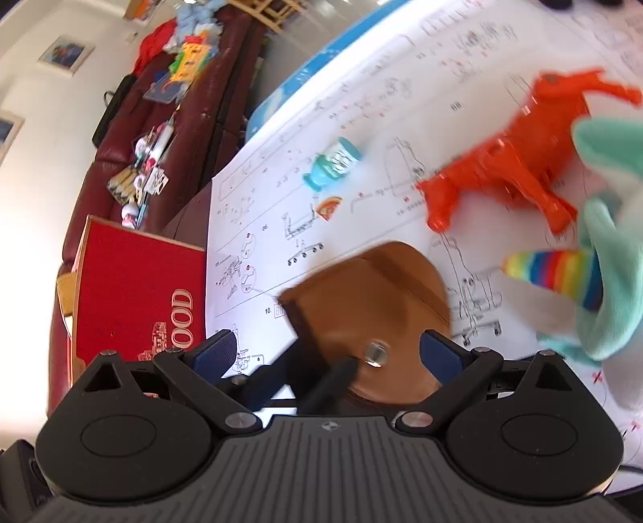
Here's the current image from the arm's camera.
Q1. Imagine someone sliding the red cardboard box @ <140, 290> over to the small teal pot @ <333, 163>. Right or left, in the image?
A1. right

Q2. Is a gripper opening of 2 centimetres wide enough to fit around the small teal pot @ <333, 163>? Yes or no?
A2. no

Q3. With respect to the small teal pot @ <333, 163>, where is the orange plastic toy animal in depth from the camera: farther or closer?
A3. closer

